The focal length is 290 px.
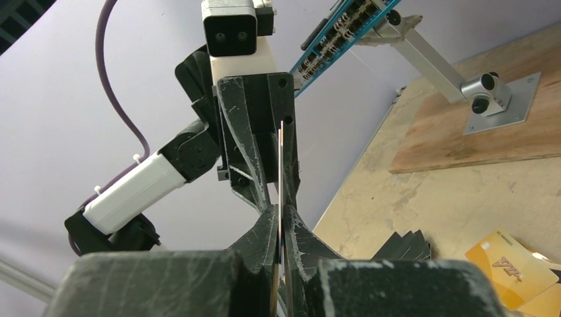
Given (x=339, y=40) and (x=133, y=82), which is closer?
(x=339, y=40)

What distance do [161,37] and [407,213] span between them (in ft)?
2.489

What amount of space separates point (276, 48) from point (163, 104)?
368 millimetres

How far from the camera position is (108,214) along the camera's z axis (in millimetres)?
409

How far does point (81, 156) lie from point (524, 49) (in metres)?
0.992

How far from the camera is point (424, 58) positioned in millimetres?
459

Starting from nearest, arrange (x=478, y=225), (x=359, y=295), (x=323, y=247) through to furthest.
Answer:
(x=359, y=295) < (x=323, y=247) < (x=478, y=225)

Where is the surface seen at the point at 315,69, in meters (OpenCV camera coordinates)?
(0.047, -0.146, 0.449)

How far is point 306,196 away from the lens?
892 mm

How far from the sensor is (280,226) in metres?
0.108

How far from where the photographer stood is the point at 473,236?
38.6 centimetres

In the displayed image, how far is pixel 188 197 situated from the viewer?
0.798m

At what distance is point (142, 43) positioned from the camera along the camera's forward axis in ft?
2.521

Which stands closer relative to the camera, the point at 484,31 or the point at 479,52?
the point at 484,31

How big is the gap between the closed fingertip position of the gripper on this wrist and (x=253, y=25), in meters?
0.160

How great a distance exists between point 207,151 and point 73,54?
63.1 cm

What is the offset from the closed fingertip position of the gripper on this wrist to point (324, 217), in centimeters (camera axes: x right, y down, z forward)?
(11.1, 12.9, 66.3)

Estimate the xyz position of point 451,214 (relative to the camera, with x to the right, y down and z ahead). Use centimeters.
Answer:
(25.6, 8.0, 44.1)

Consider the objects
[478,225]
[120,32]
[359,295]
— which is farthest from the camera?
[120,32]

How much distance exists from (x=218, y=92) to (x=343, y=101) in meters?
0.744

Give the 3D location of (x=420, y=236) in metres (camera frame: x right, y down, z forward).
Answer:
(0.207, 0.114, 0.439)

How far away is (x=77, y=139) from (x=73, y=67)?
0.179m

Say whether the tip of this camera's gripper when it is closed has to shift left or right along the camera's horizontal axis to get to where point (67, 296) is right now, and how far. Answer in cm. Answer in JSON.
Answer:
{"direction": "left", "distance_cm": 2.1}

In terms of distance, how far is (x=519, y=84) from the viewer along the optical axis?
0.458m

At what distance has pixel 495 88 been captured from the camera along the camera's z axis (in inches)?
17.53

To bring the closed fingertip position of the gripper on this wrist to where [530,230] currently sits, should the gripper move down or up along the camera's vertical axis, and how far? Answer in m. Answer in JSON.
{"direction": "down", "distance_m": 0.053}

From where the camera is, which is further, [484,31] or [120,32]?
[120,32]
